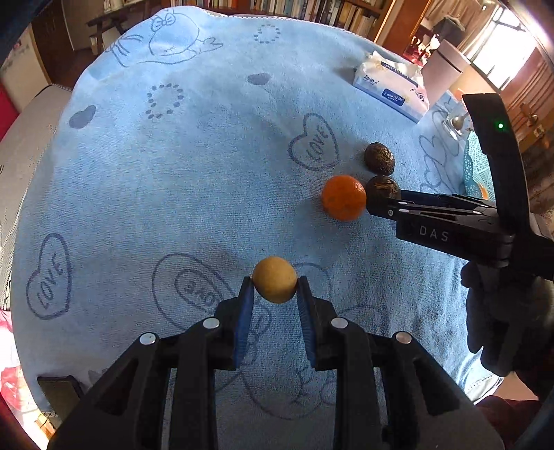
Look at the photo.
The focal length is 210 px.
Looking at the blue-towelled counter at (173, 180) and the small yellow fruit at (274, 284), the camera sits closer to the small yellow fruit.
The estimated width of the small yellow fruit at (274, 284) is 2.7 centimeters.
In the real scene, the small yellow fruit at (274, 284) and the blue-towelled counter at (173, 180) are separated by 13.5 centimeters, point to point.
